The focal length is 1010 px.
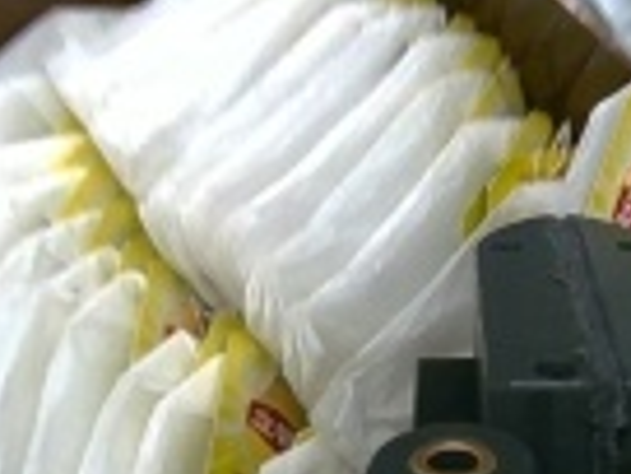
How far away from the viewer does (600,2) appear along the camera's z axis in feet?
0.498

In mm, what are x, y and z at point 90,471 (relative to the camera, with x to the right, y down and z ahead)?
(-30, 32, 143)

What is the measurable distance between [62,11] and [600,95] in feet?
0.274

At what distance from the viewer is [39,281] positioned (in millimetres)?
153

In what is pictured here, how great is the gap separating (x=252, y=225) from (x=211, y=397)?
2.6 cm

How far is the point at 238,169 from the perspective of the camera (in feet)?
0.501

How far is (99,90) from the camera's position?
16.1 centimetres

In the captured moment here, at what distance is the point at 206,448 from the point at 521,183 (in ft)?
0.201

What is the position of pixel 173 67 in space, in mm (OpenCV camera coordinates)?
(-20, -25, 161)

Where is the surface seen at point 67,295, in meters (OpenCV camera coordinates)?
(-0.035, 0.009, 0.153)

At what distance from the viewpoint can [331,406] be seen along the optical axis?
14.4cm

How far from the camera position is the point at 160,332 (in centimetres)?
15.6

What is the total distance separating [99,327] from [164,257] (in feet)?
0.049

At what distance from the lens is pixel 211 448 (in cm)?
14.7

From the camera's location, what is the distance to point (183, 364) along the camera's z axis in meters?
0.153

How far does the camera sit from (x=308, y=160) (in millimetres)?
153
